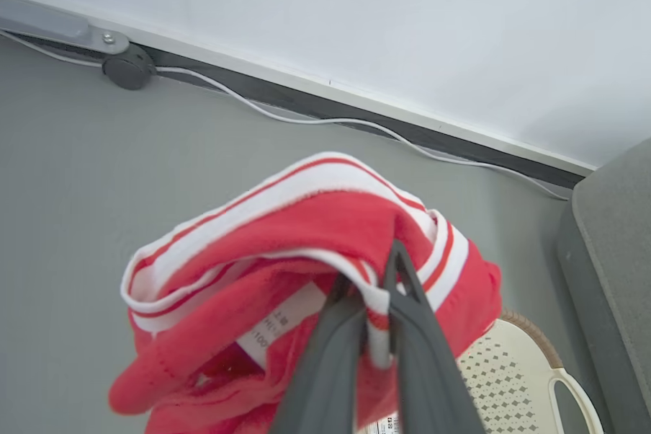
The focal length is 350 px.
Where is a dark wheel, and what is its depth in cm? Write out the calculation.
Position in the image: (128, 66)
Endpoints: (114, 84), (144, 51)
Apparent size = sqrt((144 - 114)**2 + (84 - 51)**2) = 45 px
Physical size ~ 5.5 cm
Distance = focal length * physical size / apparent size = 350 * 5.5 / 45 = 42.8 cm
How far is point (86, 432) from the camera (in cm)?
27.4
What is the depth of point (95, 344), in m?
0.303
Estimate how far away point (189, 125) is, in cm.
44.2
